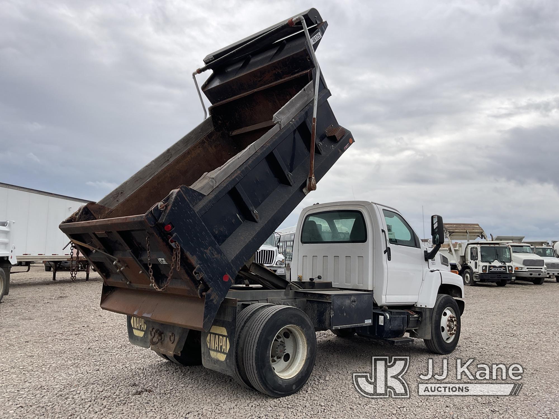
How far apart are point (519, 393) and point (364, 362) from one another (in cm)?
194

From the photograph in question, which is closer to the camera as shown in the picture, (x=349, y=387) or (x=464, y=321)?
(x=349, y=387)

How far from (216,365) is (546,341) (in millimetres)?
6548

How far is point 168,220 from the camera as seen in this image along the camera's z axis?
3.50 m

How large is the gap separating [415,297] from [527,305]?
968cm

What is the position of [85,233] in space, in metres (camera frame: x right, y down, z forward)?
(-2.01, 0.25, 4.42)

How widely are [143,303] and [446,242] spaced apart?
2377 centimetres

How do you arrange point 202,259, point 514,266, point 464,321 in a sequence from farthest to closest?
point 514,266
point 464,321
point 202,259

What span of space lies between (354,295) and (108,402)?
9.56 ft

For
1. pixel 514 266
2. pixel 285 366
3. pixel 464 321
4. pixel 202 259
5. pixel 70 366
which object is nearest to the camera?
pixel 202 259

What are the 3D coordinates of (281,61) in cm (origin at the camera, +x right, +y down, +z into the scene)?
(3, -188, 541)

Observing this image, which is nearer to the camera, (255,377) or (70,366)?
(255,377)

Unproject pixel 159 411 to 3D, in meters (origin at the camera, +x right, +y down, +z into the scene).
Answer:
(-1.13, 1.89, 3.99)

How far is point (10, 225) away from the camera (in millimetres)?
11781

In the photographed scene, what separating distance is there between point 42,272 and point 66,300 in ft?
54.3

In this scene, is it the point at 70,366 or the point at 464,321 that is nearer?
the point at 70,366

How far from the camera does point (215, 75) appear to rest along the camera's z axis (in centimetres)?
621

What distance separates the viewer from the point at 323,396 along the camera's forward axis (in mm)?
4418

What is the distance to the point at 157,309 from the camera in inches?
171

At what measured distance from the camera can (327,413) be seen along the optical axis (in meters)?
3.97

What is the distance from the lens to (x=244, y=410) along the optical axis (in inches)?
157

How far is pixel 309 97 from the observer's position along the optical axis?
16.1 feet

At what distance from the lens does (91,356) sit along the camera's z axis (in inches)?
237
